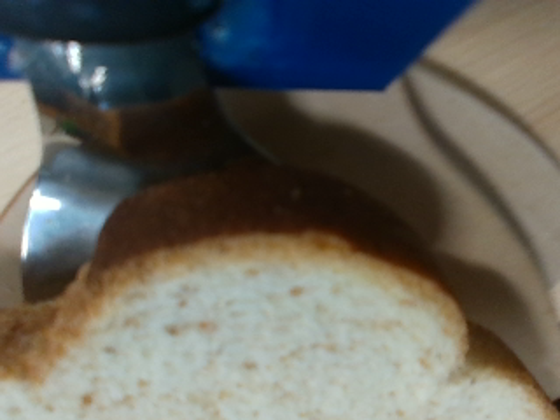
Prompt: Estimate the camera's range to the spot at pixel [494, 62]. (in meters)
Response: 0.109 m or so.

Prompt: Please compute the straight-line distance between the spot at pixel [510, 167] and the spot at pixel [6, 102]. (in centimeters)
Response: That's roughly 9.6 cm.

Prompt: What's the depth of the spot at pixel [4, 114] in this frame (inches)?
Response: I'd estimate 4.1 in.

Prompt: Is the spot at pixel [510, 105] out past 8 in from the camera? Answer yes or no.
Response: no

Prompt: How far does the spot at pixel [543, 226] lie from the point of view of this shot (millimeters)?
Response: That's 107 mm.

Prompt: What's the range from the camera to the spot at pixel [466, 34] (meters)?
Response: Estimated at 0.106 m.

